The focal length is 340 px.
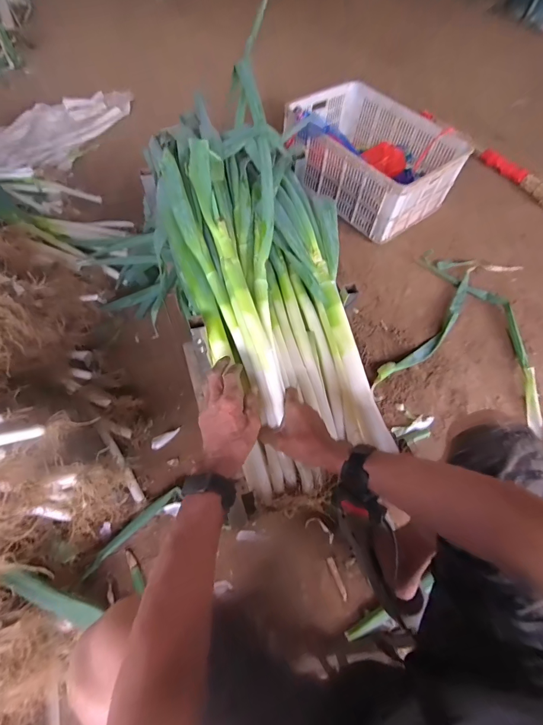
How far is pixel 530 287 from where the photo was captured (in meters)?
1.228

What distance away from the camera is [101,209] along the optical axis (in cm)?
128.7

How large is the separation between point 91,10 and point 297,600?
2938mm

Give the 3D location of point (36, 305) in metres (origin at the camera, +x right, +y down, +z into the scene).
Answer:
(-0.582, -0.140, 0.842)

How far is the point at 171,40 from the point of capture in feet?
6.596

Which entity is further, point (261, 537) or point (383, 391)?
point (383, 391)

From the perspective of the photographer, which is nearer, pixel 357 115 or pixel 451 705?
pixel 451 705

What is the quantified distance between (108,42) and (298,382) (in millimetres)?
2408

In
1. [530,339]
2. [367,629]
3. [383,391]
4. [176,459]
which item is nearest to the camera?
[367,629]

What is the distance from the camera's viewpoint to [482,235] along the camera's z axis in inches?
52.63

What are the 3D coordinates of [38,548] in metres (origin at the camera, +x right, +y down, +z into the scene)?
(-0.432, 0.345, 0.630)

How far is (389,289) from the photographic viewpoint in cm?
118.8

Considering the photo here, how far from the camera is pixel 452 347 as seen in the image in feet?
3.404

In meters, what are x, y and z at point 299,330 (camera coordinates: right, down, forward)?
(0.052, -0.061, 0.641)

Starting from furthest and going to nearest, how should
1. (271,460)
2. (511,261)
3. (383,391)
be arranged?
(511,261) > (383,391) > (271,460)

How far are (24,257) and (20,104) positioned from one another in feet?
4.823

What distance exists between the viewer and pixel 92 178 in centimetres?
142.8

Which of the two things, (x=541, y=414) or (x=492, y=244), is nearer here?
(x=541, y=414)

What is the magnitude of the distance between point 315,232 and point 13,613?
815mm

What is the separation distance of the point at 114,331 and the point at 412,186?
3.412ft

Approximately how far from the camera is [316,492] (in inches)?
20.50

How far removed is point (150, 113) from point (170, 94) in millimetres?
242

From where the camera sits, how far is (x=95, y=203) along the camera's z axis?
1270 mm
